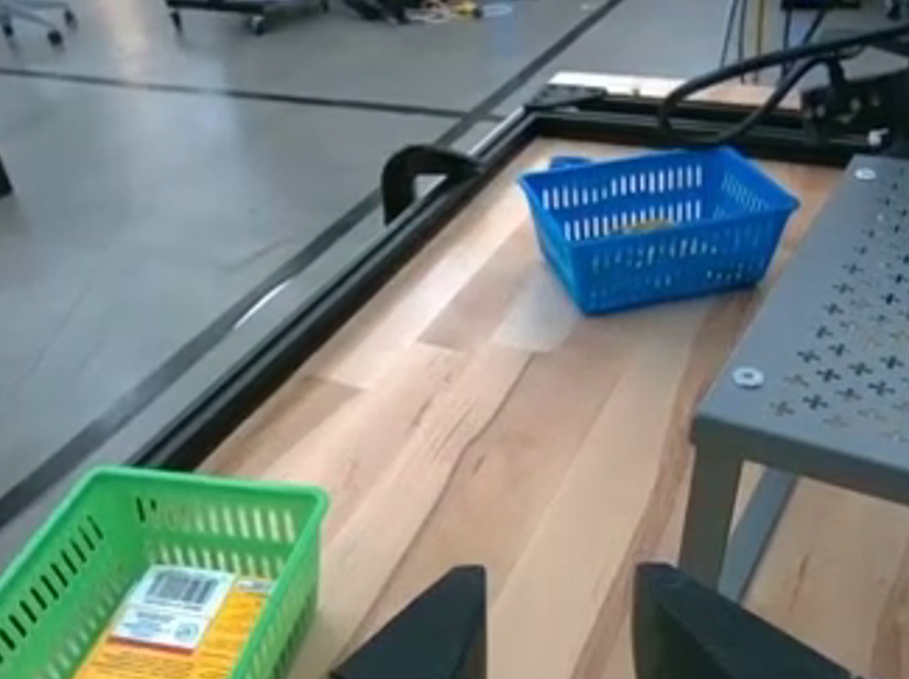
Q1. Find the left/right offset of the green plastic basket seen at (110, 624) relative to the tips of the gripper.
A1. Approximately 16.3 cm left.

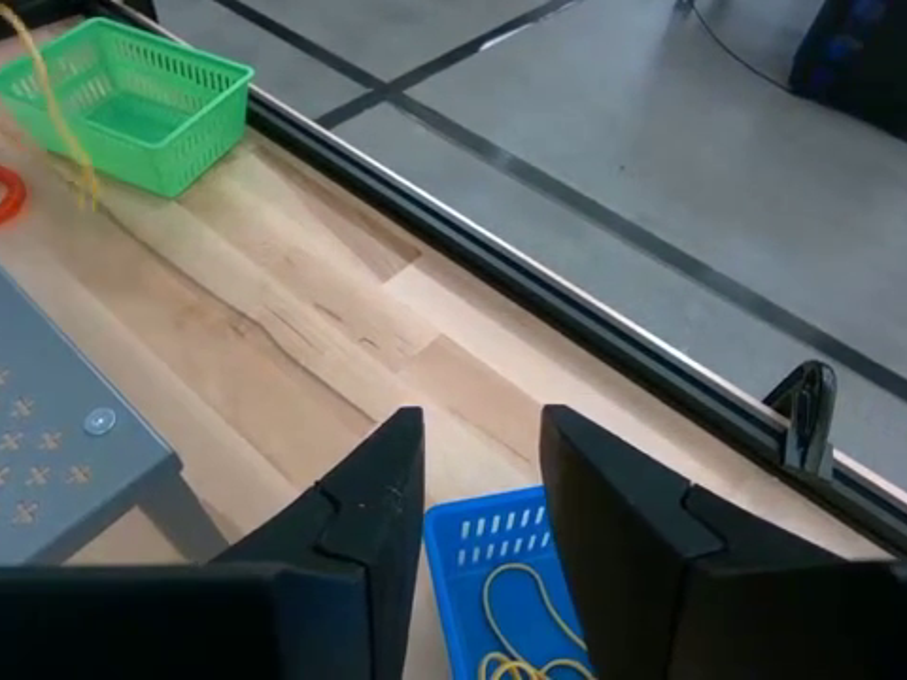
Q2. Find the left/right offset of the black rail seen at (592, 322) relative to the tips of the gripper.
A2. Approximately 8.7 cm right.

